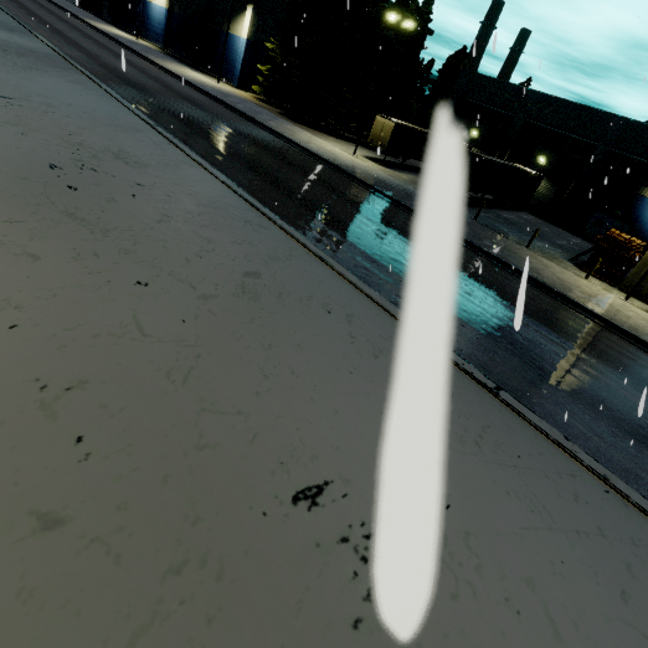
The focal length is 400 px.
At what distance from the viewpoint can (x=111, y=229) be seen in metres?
1.27

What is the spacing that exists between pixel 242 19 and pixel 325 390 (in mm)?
55417

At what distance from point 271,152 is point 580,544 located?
25.4 metres

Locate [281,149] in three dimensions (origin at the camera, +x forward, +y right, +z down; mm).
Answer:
(25022, -2735, -11324)

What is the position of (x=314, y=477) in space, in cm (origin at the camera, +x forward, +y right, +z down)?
(77, -2, 28)

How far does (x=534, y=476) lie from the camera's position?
3.16ft

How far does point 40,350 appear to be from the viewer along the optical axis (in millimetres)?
805

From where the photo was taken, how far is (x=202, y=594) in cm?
57

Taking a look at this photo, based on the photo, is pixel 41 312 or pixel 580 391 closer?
pixel 41 312

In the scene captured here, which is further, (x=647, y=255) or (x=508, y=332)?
(x=647, y=255)

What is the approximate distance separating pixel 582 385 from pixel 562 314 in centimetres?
564

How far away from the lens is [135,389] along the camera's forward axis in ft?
2.63

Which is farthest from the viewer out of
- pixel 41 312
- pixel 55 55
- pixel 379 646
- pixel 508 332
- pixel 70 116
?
pixel 508 332

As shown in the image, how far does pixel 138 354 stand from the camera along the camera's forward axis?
0.88m

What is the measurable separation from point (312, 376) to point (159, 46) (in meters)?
73.5

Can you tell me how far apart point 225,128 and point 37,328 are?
90.7 feet

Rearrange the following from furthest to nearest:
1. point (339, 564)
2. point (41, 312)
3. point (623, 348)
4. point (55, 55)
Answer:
1. point (623, 348)
2. point (55, 55)
3. point (41, 312)
4. point (339, 564)

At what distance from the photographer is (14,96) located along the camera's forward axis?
6.78ft

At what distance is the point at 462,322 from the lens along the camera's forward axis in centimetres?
1216

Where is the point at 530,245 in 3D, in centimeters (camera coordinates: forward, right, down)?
(2527, 1356, -522)

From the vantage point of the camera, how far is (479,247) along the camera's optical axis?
19.6 m

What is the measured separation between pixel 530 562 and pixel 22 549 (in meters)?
0.82

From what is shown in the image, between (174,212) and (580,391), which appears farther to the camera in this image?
(580,391)
